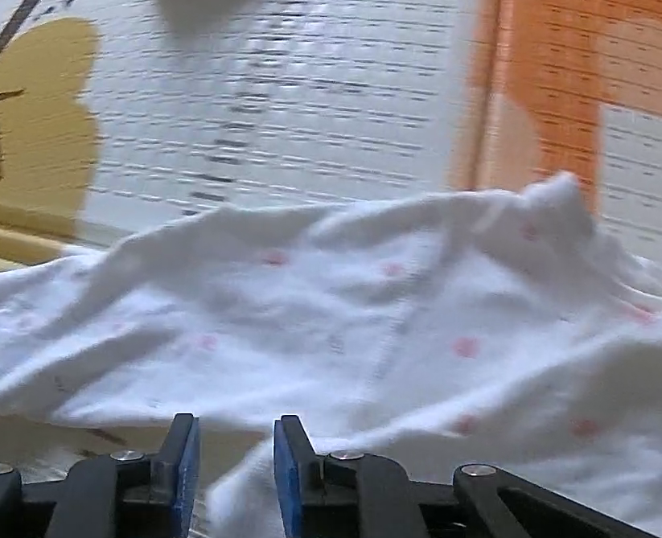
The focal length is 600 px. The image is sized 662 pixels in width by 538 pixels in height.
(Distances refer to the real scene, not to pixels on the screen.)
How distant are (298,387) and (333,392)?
1.4cm

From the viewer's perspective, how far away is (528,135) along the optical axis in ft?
0.906

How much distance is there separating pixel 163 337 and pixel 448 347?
0.393 ft

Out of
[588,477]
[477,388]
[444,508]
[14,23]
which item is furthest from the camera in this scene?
[14,23]

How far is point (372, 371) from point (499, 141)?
12.9cm

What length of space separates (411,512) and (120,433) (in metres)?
0.196

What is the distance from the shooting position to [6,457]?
0.243 meters

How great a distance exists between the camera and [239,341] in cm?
24.6

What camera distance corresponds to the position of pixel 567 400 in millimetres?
200

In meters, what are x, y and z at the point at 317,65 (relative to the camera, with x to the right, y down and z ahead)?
(-0.005, -0.111, 0.315)

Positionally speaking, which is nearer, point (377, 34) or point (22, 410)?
point (22, 410)

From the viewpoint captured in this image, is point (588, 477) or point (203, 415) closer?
point (588, 477)

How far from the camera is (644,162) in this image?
10.27 inches

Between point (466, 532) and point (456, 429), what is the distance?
4.81 inches

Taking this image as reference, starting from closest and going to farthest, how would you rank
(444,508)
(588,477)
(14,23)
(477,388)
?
(444,508), (588,477), (477,388), (14,23)

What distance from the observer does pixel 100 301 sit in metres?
0.263

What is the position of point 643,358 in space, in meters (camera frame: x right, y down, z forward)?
(0.116, 0.031, 0.198)

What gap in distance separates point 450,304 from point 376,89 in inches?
4.94

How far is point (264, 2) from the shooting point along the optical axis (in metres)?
0.348

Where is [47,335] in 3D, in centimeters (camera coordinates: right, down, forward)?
(-13.3, 3.1, 26.0)

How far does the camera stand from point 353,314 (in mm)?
243

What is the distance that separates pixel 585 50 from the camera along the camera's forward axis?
0.295m

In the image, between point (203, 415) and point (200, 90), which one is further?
point (200, 90)
